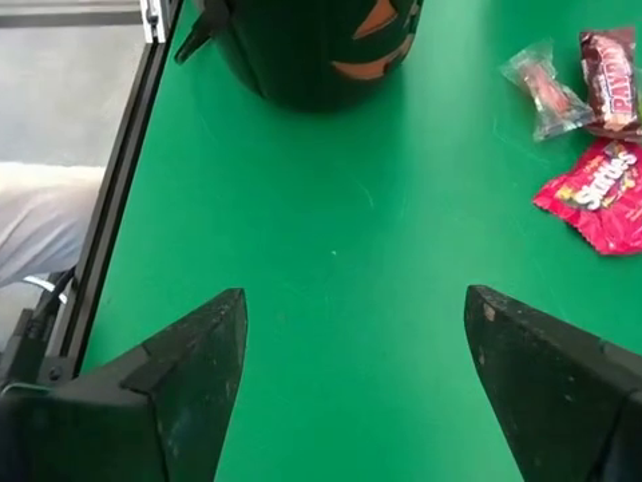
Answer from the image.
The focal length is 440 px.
Would moving the gripper 16 inches in its pointing direction leave it still before the dark brown candy bar at pixel x=606, y=44?
no
Should the TCP slide left or right to align with the dark brown candy bar at pixel x=606, y=44? Answer in a sentence.
Relative to the end effector, the dark brown candy bar at pixel x=606, y=44 falls on the right.
How far to the side of the end effector does the bright red candy packet at pixel x=622, y=198 lie (inches)? Answer in a sentence.
To line the gripper up with the bright red candy packet at pixel x=622, y=198, it needs to move 7.2 inches right.
In the wrist cam view, is the dark brown candy bar at pixel x=606, y=44 up or down from where the gripper points, and by how much (inches)? Answer in a sentence.
In the tool frame, the up-or-down offset from the tool line to the dark brown candy bar at pixel x=606, y=44 is 3.0 inches up.
